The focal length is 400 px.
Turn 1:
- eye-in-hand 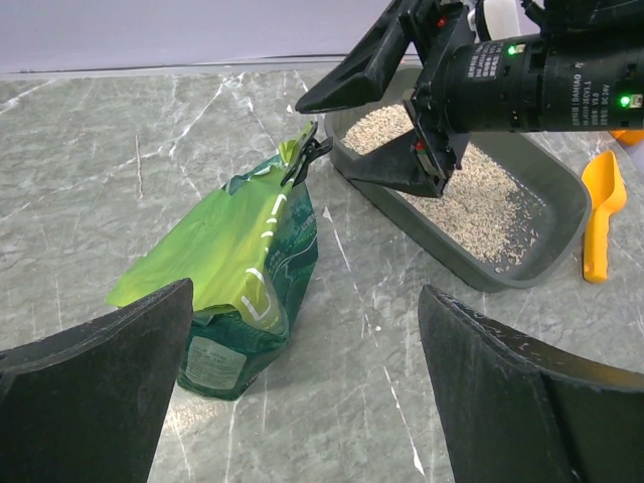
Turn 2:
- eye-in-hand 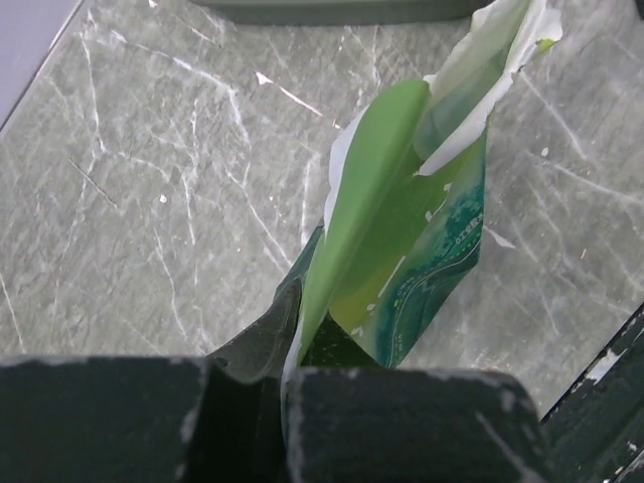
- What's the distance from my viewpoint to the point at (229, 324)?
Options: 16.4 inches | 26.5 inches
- 16.4 inches
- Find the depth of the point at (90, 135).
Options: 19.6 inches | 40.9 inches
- 19.6 inches
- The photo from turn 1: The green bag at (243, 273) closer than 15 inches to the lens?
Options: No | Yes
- Yes
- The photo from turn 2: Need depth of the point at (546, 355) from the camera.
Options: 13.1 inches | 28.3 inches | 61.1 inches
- 13.1 inches
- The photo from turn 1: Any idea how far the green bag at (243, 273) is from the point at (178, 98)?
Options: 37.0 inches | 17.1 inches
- 17.1 inches
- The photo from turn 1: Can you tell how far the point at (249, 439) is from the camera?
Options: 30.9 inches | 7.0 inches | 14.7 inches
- 14.7 inches
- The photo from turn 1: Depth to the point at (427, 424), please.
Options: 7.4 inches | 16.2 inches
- 16.2 inches
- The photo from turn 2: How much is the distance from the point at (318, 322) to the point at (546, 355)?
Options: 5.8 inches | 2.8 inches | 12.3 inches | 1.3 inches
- 12.3 inches
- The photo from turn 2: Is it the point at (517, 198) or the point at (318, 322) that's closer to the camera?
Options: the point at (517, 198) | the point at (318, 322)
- the point at (318, 322)
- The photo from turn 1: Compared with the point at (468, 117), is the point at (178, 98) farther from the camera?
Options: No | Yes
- Yes
